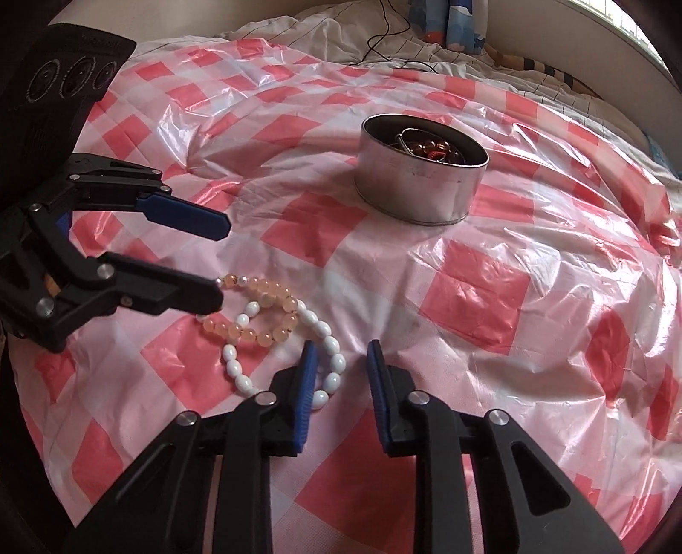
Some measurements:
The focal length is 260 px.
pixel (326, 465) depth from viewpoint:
0.09 meters.
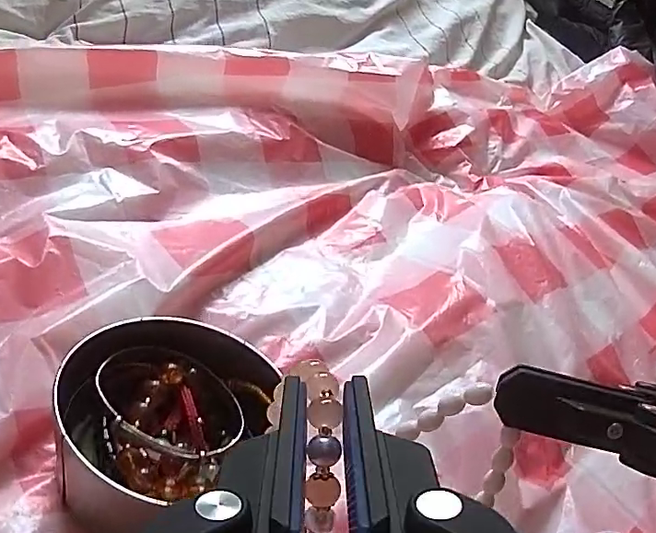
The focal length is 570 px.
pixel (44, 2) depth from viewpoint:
0.51 meters.
